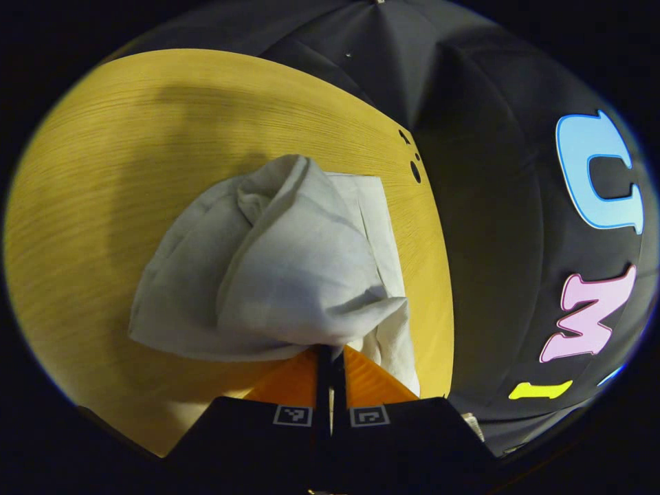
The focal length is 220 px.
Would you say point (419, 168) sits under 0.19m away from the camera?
No
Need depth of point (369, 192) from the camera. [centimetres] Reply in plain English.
The z-distance from the camera to point (369, 192) is 23.0cm.
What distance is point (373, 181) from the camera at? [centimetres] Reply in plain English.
The estimated depth of point (373, 181) from the camera is 24.1cm.
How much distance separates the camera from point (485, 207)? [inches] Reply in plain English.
Relative to the camera, point (485, 207) sits at a depth of 16.5in.
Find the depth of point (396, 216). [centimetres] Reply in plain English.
Seen from the camera, point (396, 216) lies at a depth of 28.0cm.
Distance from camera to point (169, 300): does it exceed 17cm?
No
